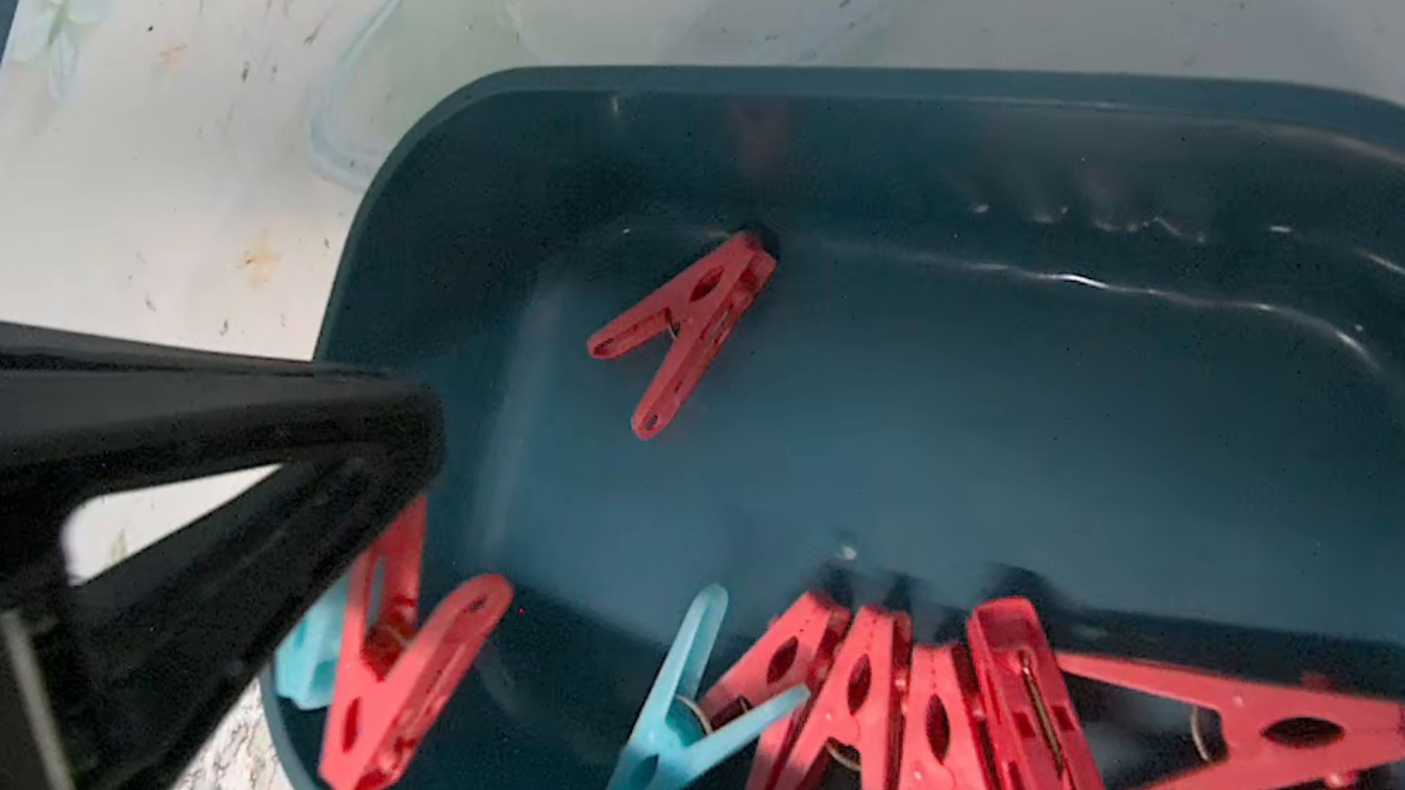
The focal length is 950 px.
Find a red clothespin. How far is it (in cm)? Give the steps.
Pixel: (402, 665)
Endpoints: (345, 628), (450, 694)
Size in the image = sqrt((450 - 345)^2 + (694 - 628)^2) = 124 px
Physical size: about 2.6 cm
Depth = focal length * physical size / size in the image = 950 * 2.6 / 124 = 19.9 cm
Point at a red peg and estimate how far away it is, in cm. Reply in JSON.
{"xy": [787, 659], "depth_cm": 21.8}
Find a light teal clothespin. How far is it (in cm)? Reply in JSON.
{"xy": [674, 748], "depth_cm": 21.9}
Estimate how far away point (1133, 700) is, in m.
0.186
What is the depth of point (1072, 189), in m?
0.186
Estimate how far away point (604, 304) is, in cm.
27.4
